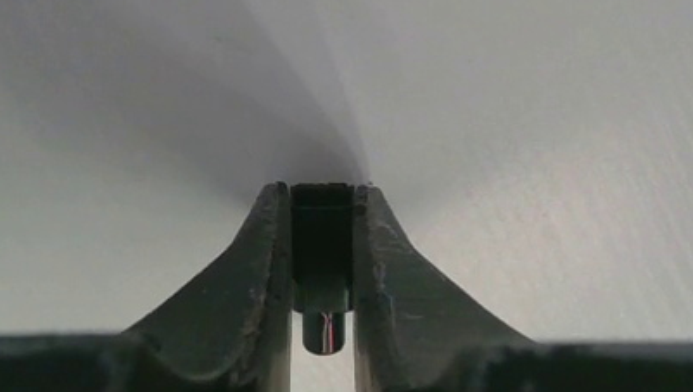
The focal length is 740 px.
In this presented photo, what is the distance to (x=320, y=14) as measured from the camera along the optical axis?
139 mm

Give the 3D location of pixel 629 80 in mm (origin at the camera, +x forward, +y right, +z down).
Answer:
(146, 56, -23)

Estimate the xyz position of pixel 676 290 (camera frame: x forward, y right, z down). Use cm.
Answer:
(16.5, 7.1, 2.0)

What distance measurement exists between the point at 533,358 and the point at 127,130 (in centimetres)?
12.5

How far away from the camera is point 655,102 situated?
0.486 feet

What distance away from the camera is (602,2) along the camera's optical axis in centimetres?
14.0

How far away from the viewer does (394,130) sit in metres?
0.148

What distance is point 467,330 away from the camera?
0.080 meters

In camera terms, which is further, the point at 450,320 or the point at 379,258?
the point at 379,258

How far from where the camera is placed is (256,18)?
0.139 metres

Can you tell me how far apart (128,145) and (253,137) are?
0.025 m

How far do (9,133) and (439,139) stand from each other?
8.6 centimetres

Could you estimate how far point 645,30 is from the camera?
0.467 ft

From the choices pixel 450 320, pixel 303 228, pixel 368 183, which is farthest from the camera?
pixel 368 183

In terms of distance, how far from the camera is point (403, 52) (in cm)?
14.2

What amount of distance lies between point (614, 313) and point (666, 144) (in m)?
0.039

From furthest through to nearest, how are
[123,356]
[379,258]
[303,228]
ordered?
1. [303,228]
2. [379,258]
3. [123,356]

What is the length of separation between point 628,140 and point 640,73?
0.046ft

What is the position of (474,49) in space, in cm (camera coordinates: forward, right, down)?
(14.2, 2.5, -2.9)

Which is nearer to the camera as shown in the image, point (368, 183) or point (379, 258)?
point (379, 258)

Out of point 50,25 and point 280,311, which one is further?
point 50,25

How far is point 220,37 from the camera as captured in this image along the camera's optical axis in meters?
0.140
